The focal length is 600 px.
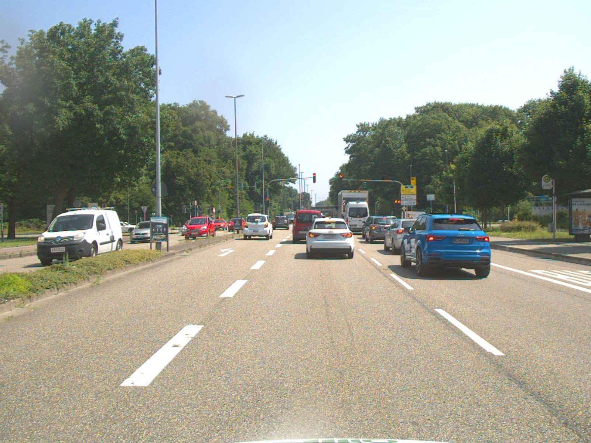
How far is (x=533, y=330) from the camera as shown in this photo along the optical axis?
26.6ft

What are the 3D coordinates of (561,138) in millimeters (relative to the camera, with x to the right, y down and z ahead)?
(13786, -4097, 30431)

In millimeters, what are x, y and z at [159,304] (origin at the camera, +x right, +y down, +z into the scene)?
(-2388, 1387, 10557)

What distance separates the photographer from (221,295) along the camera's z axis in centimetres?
1167

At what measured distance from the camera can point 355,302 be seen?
35.2 ft

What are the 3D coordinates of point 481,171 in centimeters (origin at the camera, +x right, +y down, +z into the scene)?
(1455, -369, 4600)

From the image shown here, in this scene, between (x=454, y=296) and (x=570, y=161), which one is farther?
(x=570, y=161)

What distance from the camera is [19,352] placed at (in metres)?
6.90

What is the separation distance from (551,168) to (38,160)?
34189mm

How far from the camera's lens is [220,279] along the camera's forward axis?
48.1ft

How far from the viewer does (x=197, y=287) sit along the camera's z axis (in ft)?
42.1

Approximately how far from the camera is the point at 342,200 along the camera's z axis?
2245 inches

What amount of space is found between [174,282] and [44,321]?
524 centimetres

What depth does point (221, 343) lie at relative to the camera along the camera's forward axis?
7.32 meters

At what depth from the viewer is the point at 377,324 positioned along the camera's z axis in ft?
28.1

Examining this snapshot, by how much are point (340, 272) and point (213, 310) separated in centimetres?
711

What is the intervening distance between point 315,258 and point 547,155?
16.6 m

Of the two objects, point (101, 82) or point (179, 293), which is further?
point (101, 82)

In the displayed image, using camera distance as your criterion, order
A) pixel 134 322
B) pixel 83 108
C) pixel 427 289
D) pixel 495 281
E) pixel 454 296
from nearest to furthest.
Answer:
pixel 134 322 < pixel 454 296 < pixel 427 289 < pixel 495 281 < pixel 83 108

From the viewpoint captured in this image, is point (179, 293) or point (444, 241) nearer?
point (179, 293)

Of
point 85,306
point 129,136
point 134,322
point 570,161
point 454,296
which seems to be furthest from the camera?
point 129,136

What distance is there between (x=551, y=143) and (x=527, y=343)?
2668cm

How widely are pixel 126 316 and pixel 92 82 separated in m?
39.8
